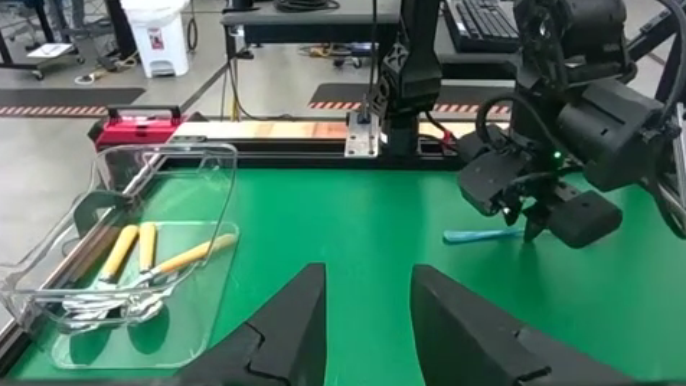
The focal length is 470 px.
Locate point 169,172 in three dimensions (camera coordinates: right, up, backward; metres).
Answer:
(-0.269, 0.032, -0.712)

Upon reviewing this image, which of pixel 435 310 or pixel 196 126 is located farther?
pixel 196 126

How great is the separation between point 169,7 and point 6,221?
2.097m

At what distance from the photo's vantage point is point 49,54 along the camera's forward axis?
387.7cm

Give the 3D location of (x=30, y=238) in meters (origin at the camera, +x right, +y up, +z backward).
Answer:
(-1.353, -0.196, -1.957)

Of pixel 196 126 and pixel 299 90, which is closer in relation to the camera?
pixel 196 126

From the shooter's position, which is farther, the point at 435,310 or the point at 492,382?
the point at 435,310

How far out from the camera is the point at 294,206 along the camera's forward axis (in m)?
0.626

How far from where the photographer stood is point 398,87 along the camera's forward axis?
0.628 meters

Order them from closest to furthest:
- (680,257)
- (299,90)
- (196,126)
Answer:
(680,257) < (196,126) < (299,90)

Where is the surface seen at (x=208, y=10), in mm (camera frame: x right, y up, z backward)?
(-1562, 2107, -5362)

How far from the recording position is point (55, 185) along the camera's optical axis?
2341mm

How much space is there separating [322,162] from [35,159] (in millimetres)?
2537

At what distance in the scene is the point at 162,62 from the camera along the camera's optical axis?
12.196ft

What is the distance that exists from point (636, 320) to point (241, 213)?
454 millimetres

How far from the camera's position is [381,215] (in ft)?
1.973

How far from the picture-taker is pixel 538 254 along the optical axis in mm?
531

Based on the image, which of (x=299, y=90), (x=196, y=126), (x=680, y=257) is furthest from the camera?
(x=299, y=90)

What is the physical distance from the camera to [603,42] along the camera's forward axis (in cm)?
38.7

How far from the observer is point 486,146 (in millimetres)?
526

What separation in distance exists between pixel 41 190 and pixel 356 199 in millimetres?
2261

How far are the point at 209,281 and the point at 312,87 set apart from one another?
3097 mm

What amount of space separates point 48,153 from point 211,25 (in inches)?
113.02
